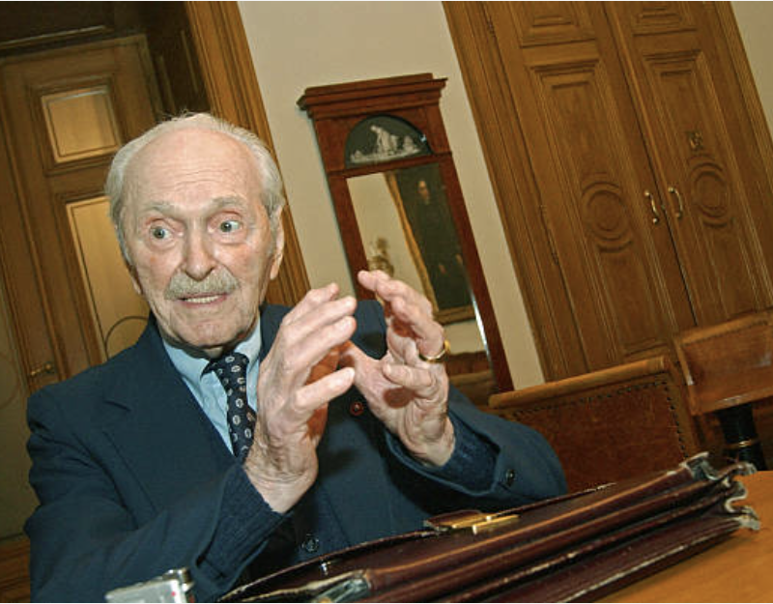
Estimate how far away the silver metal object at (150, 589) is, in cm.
69.4
